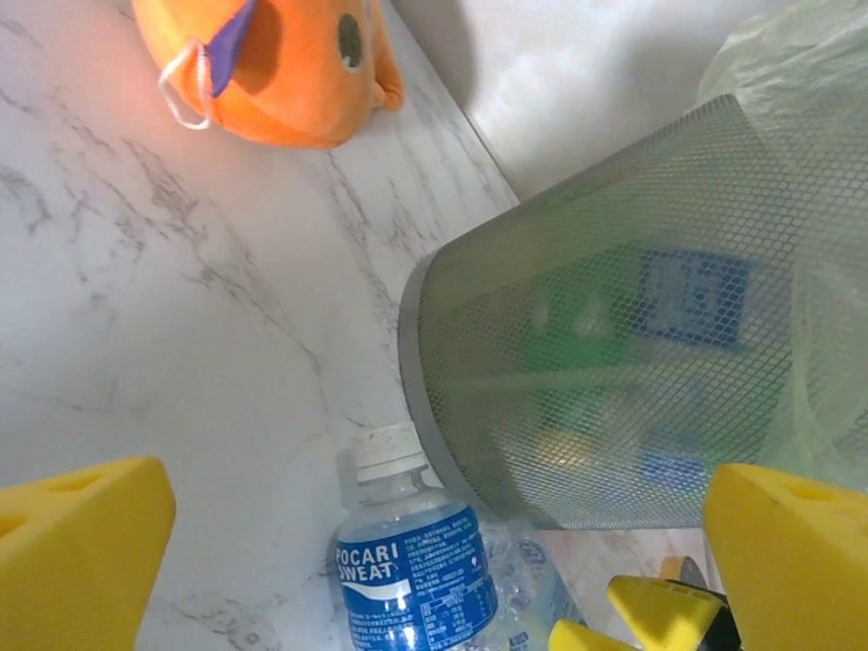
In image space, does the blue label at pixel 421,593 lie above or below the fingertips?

Below.

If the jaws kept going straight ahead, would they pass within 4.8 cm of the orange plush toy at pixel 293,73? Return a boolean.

False

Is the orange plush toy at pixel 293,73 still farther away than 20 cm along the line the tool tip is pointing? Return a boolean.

False

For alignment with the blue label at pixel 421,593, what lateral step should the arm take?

Left 0.6 cm.

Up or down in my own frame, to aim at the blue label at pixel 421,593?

Down.

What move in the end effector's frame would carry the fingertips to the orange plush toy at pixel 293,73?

Left 5.9 cm / up 5.6 cm / forward 16.1 cm.

